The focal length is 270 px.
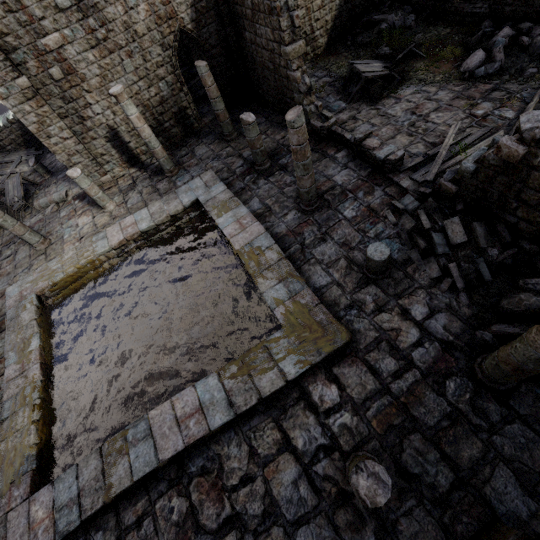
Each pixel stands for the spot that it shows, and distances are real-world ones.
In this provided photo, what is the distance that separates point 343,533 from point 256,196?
9.99m

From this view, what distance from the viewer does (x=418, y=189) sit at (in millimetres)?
8586

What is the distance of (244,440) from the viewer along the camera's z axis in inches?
247

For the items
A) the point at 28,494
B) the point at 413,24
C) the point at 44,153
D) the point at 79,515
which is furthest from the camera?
the point at 44,153

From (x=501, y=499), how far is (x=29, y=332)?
45.2ft

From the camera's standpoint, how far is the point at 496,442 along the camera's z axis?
5.22m

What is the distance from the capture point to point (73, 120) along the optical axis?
40.9ft

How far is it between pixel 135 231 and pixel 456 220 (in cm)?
1120

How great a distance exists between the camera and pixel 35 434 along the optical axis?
757 cm

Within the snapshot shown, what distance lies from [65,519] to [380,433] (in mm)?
7332

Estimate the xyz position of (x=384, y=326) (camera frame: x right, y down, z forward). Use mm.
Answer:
(2931, 1460, 6922)

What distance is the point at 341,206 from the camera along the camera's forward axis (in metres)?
9.34

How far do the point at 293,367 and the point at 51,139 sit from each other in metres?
14.5

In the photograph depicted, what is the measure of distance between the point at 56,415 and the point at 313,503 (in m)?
8.05

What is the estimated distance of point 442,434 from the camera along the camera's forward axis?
5.49 meters

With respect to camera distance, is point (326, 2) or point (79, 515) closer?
point (79, 515)

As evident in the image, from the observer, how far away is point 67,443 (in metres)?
7.75

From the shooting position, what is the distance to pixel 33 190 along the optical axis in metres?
16.1

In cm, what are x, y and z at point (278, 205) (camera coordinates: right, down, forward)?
(30, -244, 1021)

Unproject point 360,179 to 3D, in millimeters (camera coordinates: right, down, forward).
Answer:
(3291, -3291, 9797)

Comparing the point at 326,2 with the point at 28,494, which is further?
the point at 326,2

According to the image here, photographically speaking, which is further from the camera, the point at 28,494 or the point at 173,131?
the point at 173,131

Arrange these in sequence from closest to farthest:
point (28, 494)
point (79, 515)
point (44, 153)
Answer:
point (79, 515)
point (28, 494)
point (44, 153)
